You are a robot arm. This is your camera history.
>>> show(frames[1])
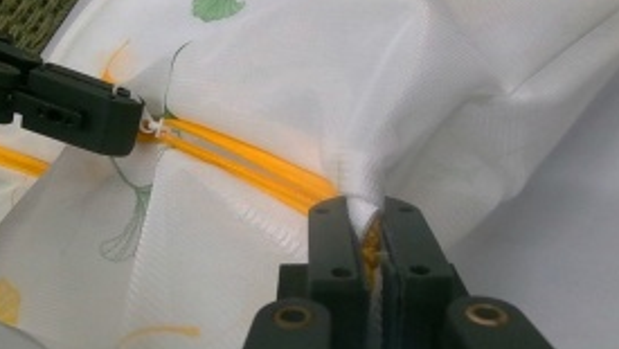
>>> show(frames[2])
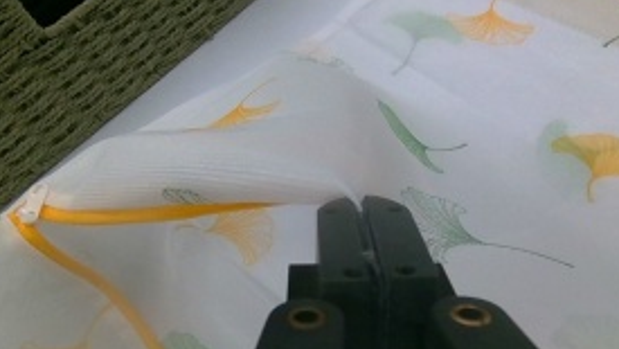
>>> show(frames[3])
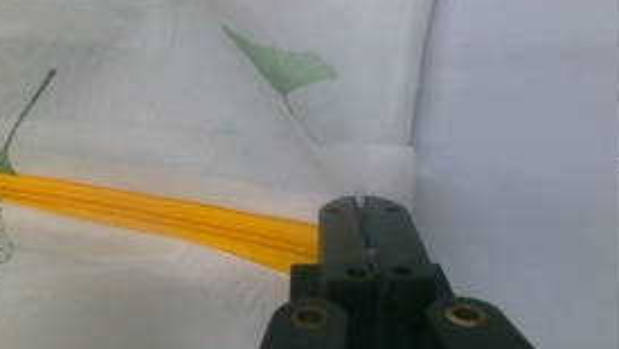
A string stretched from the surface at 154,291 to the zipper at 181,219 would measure 2.5 cm.
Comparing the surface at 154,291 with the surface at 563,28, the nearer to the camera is the surface at 154,291.
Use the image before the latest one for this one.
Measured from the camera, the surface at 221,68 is 35.6 cm away.
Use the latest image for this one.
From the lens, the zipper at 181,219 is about 16.4 cm away.
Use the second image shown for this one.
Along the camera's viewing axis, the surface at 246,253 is 26.7 cm out.
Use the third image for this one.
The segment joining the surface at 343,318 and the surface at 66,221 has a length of 13.9 cm.
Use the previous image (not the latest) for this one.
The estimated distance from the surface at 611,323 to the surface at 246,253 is 18.1 cm.
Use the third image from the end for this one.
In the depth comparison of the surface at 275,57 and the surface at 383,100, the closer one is the surface at 383,100.
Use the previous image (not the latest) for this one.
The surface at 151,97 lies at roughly 35.4 cm from the camera.
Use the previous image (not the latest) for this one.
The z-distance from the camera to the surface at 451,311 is 7.2 cm.
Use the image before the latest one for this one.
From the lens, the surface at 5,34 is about 28.1 cm away.
